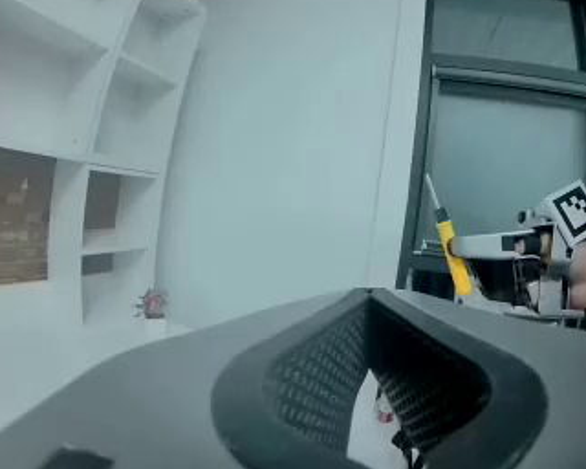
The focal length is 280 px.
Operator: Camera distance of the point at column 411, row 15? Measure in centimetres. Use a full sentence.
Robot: The depth of the point at column 411, row 15 is 71.5 cm.
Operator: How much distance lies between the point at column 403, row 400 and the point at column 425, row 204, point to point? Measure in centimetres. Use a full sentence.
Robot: Measured point to point, the point at column 403, row 400 and the point at column 425, row 204 are 110.7 cm apart.
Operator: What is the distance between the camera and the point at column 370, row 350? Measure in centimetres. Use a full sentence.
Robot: In this image, the depth of the point at column 370, row 350 is roughly 11.5 cm.
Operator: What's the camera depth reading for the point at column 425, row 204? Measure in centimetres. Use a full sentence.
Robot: The point at column 425, row 204 sits 106.2 cm from the camera.
